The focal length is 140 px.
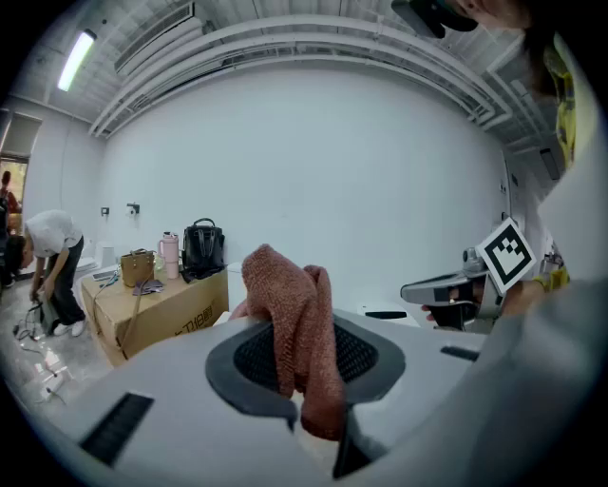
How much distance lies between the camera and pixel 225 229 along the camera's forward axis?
38.33 inches

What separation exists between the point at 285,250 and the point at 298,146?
74.3cm

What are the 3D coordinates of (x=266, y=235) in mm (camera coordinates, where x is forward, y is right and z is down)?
(966, -258, -44)

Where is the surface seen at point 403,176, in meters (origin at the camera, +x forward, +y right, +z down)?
(0.889, 0.740, -0.487)

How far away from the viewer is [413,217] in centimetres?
90.6

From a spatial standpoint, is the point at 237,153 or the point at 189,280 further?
the point at 237,153

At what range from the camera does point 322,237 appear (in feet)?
3.129

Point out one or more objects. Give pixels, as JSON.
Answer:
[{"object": "cloth", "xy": [294, 324]}, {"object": "person", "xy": [49, 259]}, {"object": "cardboard box", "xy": [163, 307]}]

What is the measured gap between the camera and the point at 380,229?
92.5 cm

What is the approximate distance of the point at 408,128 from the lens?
84.4 centimetres

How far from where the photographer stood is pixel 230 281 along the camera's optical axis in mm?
785

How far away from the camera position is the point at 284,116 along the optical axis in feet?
2.932

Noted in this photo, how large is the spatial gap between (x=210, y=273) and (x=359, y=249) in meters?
0.978

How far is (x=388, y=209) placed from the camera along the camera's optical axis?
35.92 inches

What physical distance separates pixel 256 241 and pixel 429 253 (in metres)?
1.332

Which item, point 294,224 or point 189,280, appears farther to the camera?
point 294,224

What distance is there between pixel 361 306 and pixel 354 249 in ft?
1.258

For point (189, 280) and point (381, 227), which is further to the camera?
point (381, 227)
